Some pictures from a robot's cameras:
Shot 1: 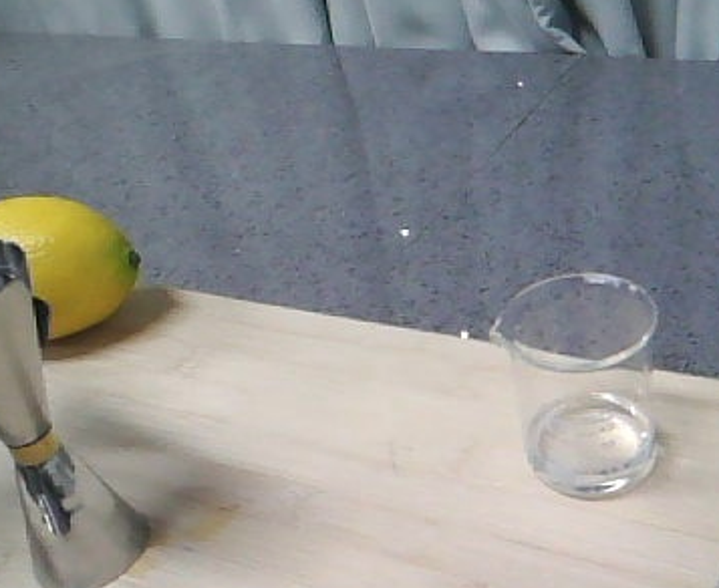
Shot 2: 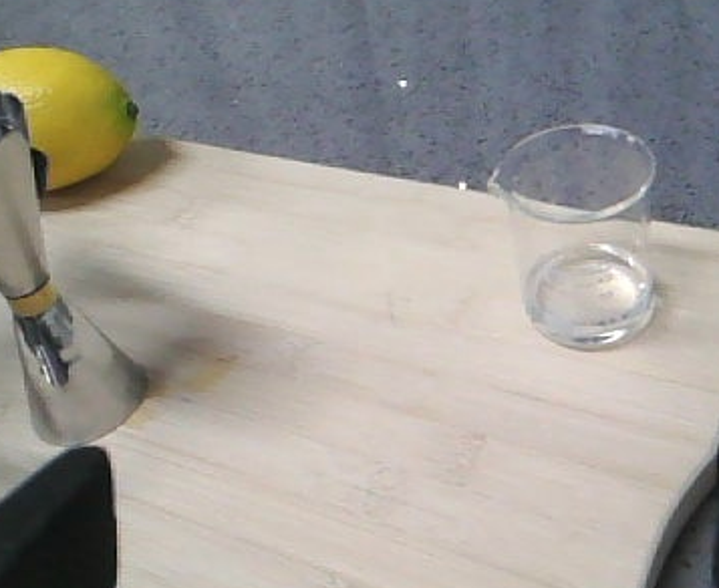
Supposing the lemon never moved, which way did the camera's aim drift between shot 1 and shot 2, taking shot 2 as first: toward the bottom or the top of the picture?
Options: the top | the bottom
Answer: the top
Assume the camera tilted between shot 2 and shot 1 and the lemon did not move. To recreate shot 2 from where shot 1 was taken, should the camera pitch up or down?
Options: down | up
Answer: down
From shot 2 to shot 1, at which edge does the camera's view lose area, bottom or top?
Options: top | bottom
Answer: bottom
